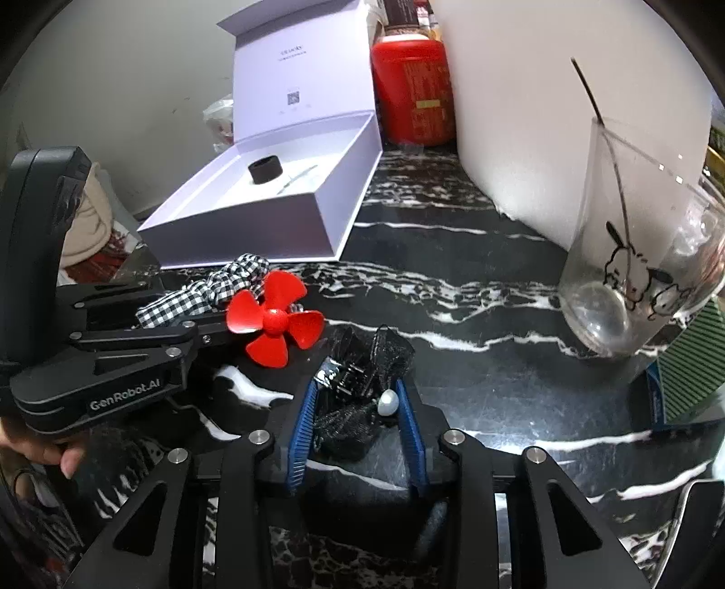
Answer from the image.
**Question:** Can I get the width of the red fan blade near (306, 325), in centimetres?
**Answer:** It's about 2.1 centimetres across.

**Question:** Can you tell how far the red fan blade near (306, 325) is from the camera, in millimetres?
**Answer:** Its depth is about 157 millimetres.

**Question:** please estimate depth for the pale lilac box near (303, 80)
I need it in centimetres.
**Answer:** That's 28.4 centimetres.

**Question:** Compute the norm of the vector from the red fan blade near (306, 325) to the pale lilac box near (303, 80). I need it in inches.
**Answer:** It's about 13.8 inches.

